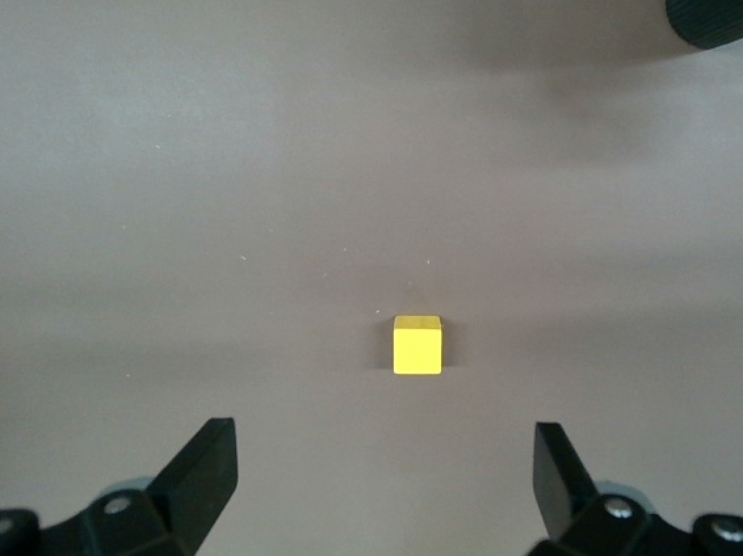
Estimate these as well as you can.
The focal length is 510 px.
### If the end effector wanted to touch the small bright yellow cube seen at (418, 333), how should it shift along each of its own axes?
0.3 inches right, 2.6 inches down and 13.8 inches forward

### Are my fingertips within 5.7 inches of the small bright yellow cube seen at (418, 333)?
no

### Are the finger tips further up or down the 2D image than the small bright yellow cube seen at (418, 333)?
down

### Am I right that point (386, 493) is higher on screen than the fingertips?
no

